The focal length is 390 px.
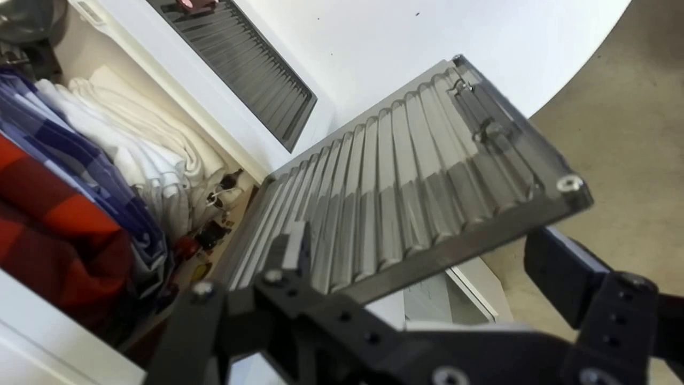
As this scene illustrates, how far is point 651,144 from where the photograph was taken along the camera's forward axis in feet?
4.687

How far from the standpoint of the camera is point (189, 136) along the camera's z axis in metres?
0.358

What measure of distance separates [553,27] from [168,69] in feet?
1.701

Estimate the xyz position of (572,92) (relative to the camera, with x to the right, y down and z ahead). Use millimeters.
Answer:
(808, -349, 1375)

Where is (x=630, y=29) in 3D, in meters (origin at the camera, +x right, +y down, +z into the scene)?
(0.933, -0.527, 1.271)

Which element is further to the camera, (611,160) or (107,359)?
(611,160)

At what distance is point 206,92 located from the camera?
34.7 cm

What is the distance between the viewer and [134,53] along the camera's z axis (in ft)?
1.009

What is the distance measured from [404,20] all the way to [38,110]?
0.462 meters

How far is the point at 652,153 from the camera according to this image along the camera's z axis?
4.730ft

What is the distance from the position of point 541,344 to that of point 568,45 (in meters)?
0.603

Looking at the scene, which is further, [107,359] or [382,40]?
[382,40]

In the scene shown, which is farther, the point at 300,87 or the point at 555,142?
the point at 555,142

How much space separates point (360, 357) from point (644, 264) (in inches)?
80.64

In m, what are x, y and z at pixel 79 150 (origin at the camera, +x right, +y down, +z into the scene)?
(-0.204, -0.033, 0.305)

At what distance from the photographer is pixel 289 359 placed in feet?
0.368

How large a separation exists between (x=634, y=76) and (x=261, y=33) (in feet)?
4.471

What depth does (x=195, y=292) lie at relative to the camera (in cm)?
10.5

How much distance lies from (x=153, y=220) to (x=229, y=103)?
0.412 ft

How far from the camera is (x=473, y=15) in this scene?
55.8 cm

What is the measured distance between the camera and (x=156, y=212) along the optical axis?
0.337 metres

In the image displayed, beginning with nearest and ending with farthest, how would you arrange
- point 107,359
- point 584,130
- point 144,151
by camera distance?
point 107,359
point 144,151
point 584,130

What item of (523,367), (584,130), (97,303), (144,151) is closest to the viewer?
(523,367)
